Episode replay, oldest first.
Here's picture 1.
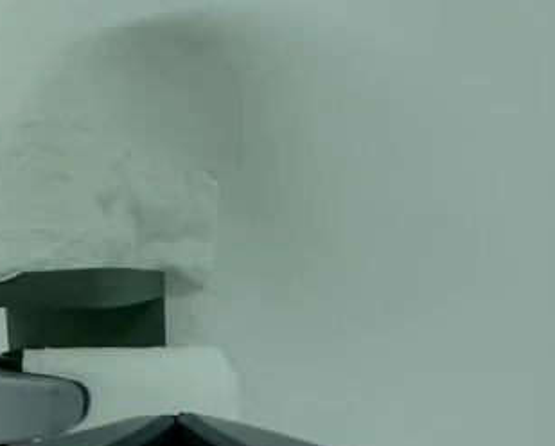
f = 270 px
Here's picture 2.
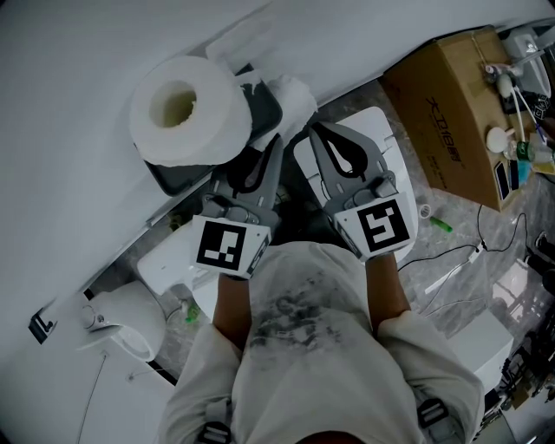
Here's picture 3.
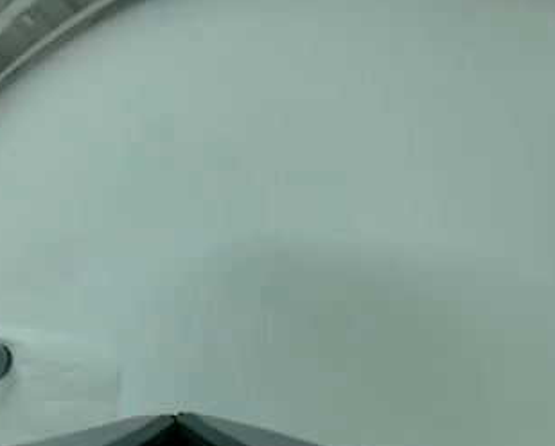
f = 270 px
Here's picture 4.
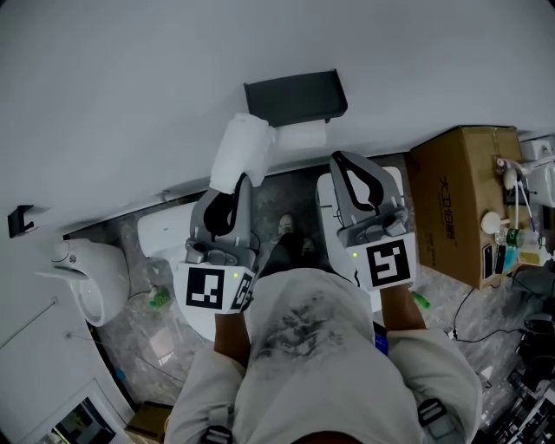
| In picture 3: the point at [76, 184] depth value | 0.422 m |
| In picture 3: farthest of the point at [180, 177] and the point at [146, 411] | the point at [180, 177] |
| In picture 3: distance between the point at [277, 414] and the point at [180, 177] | 0.318 m |
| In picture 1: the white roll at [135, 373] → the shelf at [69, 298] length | 0.051 m |
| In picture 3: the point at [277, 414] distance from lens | 0.218 m |
